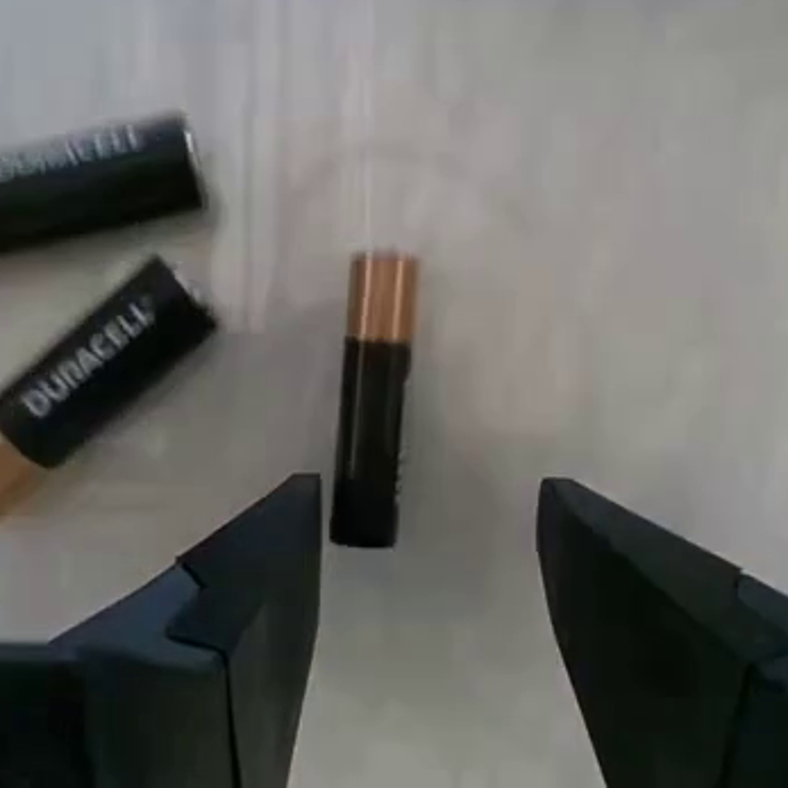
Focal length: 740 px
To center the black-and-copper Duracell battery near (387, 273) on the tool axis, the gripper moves 0.2in left and 1.3in up.
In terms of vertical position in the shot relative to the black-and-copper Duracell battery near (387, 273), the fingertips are further down.
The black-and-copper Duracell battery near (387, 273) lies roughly 1.4in from the fingertips.
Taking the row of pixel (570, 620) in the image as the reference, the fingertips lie above it.
